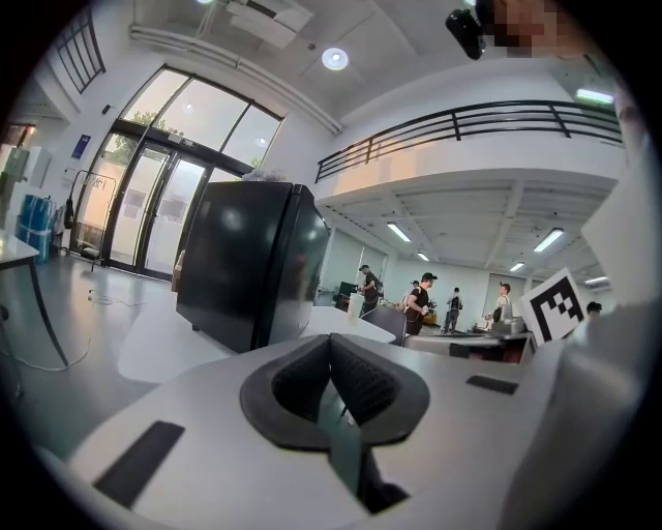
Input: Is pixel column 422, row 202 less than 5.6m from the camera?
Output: Yes
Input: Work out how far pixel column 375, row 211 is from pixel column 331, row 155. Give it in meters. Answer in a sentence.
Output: The segment joining pixel column 375, row 211 and pixel column 331, row 155 has a length of 1.76m.
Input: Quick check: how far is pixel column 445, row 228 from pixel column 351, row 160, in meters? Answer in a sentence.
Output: The straight-line distance between pixel column 445, row 228 and pixel column 351, row 160 is 2.70m.
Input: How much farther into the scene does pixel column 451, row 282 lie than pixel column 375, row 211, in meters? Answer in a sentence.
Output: Depth-wise, pixel column 451, row 282 exceeds pixel column 375, row 211 by 1.57m.
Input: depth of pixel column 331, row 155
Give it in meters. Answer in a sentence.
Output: Pixel column 331, row 155 lies at roughly 3.40m from the camera.
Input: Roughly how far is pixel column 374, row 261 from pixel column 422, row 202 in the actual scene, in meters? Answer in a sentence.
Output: The direct distance between pixel column 374, row 261 and pixel column 422, row 202 works out to 3.61m.
